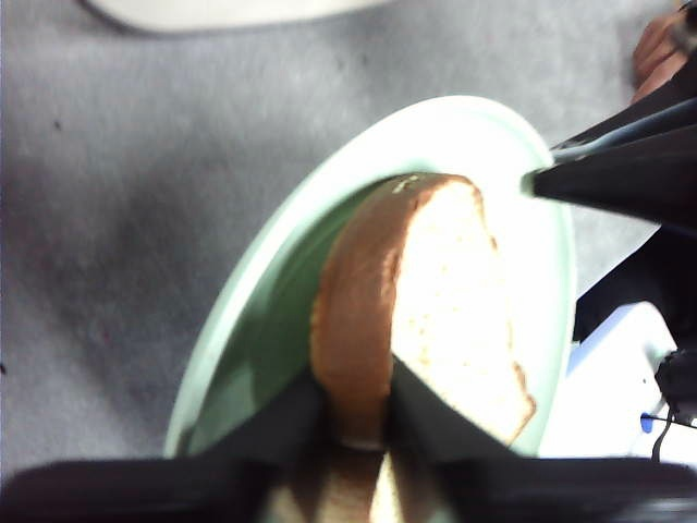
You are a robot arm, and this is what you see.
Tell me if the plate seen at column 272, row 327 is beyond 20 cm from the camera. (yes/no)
no

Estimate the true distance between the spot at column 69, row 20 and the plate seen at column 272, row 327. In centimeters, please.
around 25.3 cm

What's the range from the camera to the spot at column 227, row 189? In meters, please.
around 0.297 m

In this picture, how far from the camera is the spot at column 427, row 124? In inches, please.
around 5.8 in

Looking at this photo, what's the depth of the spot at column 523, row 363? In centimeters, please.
around 22.9 cm

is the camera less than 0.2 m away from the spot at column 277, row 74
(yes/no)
no

